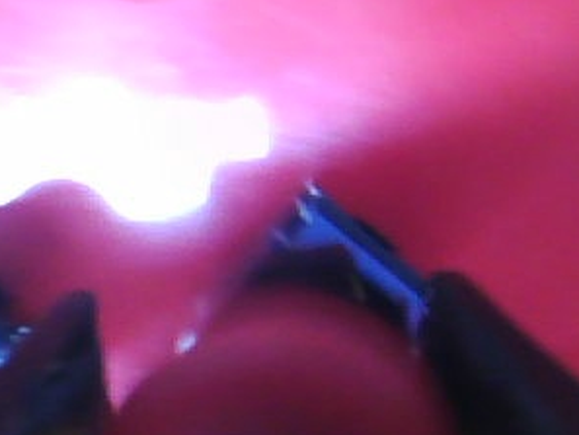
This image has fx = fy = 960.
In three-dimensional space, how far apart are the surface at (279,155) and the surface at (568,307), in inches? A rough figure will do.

2

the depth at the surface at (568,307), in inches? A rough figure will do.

7

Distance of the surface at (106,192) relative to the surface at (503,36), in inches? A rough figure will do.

3

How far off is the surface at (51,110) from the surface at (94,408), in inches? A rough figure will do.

4

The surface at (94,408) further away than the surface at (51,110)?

no

